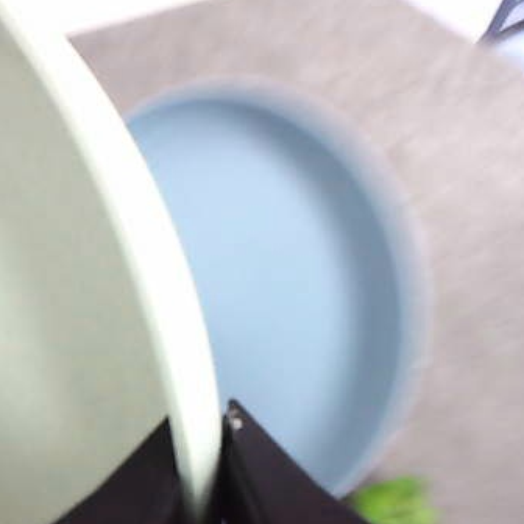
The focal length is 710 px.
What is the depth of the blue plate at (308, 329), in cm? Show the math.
Actual span ~ 17.8 cm
Opposite edges: (236, 83), (368, 472)
Apparent span = sqrt((368 - 236)**2 + (472 - 83)**2) = 411 px
Distance from the camera = focal length * actual span / apparent span = 710 * 17.8 / 411 = 30.7 cm
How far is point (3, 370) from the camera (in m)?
0.179
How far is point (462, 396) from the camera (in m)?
0.452
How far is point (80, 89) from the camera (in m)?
0.096
